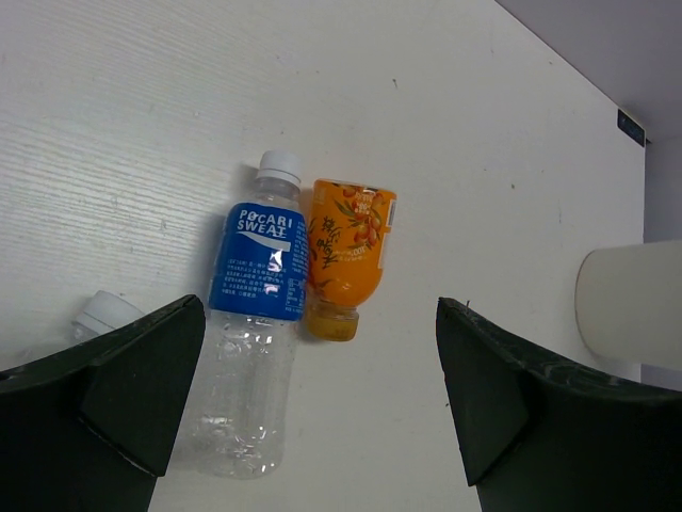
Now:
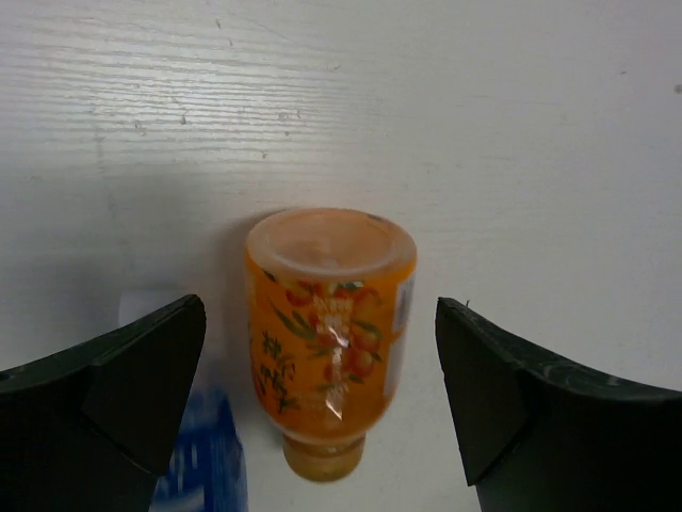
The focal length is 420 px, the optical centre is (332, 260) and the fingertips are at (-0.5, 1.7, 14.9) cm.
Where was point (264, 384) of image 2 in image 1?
[317, 252]
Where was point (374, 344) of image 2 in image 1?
[378, 226]
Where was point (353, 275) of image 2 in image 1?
[373, 187]
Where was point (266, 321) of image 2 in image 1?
[327, 211]
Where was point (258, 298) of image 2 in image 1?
[325, 199]
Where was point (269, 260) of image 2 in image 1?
[333, 180]
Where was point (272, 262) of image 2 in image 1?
[337, 180]
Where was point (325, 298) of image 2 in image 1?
[361, 193]
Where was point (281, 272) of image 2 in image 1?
[342, 182]
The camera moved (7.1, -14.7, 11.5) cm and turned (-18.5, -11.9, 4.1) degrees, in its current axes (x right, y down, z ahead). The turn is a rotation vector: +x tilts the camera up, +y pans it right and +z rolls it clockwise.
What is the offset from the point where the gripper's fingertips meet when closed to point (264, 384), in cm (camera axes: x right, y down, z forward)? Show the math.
In image 1: (317, 252)
Lens distortion: small
Without the rotation = (317, 252) rotated by (18.5, 11.9, -4.1) degrees = (402, 107)
Shift in y = 107 - 384 = -277 px
Pixels from centre = 107 - 260 = -153 px
Depth = (focal length · move down - pixels from centre · move ahead) / shift = (420 · (-14.7) - (-153) · 11.5) / (-277) = (-6174 - (-1759.5)) / (-277) = -4414.5 / (-277) = 15.9 cm
Right of the camera = (x - centre x) · depth / focal length = (264 - 332) · 15.9 / 420 = -2.6 cm
Down from the camera = (y - centre y) · depth / focal length = (384 - 260) · 15.9 / 420 = 4.7 cm
From the fingertips = (right, down, depth) - fingertips = (-2.6, 4.7, 15.9) - (-0.5, 1.7, 14.9) = (-2.1, 3.0, 1.0) cm
Between the fingers? no
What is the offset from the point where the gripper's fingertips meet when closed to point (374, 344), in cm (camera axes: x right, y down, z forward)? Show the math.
In image 1: (378, 226)
Lens distortion: small
Without the rotation = (378, 226) rotated by (18.5, 11.9, -4.1) degrees = (470, 68)
Shift in y = 68 - 344 = -276 px
Pixels from centre = 68 - 260 = -192 px
Depth = (focal length · move down - pixels from centre · move ahead) / shift = (420 · (-14.7) - (-192) · 11.5) / (-276) = (-6174 - (-2208)) / (-276) = -3966 / (-276) = 14.4 cm
Right of the camera = (x - centre x) · depth / focal length = (374 - 332) · 14.4 / 420 = 1.4 cm
Down from the camera = (y - centre y) · depth / focal length = (344 - 260) · 14.4 / 420 = 2.9 cm
From the fingertips = (right, down, depth) - fingertips = (1.4, 2.9, 14.4) - (-0.5, 1.7, 14.9) = (1.9, 1.2, -0.5) cm
Between the fingers? yes
